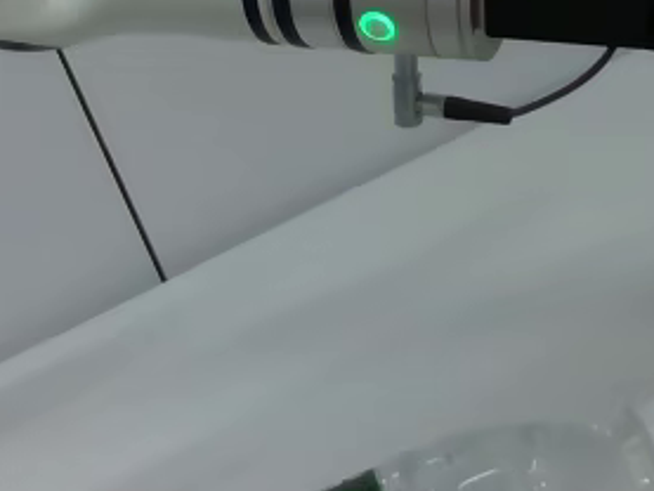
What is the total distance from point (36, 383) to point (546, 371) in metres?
0.36

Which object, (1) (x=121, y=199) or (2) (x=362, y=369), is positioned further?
(1) (x=121, y=199)

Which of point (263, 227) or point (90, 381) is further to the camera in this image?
point (263, 227)

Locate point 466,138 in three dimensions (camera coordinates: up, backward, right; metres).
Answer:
(0.073, -0.971, 0.095)

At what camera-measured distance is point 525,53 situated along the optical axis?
38.50 inches

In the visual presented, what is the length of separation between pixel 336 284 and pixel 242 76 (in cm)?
19.6

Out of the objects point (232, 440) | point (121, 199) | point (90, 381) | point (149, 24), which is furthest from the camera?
point (121, 199)

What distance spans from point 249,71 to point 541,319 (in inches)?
13.87

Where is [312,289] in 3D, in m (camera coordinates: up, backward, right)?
(-0.024, -0.798, -0.008)

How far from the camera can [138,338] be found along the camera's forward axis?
0.84 metres

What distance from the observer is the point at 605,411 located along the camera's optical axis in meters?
0.54

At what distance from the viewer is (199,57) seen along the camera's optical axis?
912 mm

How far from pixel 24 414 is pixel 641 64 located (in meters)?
0.47

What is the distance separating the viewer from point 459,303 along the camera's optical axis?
27.30 inches

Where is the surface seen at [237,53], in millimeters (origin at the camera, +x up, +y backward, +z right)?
(124, -918, -58)

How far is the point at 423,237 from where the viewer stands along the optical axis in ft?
2.65

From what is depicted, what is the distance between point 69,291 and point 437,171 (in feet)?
0.81

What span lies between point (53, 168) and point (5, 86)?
5.9 centimetres

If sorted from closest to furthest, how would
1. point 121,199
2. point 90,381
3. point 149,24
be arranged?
point 149,24
point 90,381
point 121,199

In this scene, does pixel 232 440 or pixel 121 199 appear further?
pixel 121 199

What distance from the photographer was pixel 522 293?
2.206 feet

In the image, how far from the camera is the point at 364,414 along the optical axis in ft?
2.02

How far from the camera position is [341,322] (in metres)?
0.73
